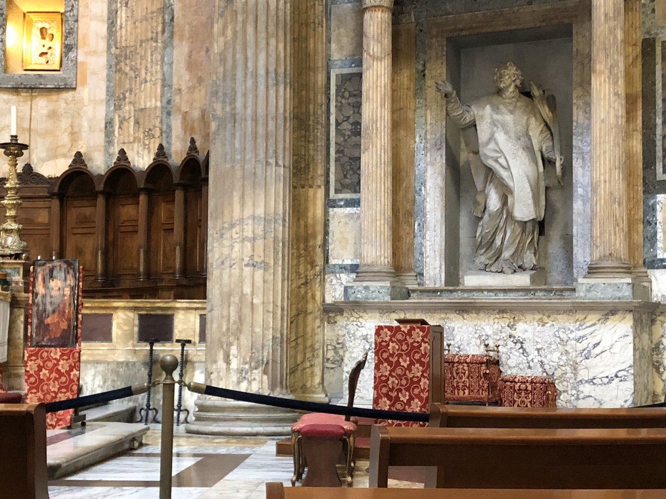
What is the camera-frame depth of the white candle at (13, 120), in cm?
1070.3
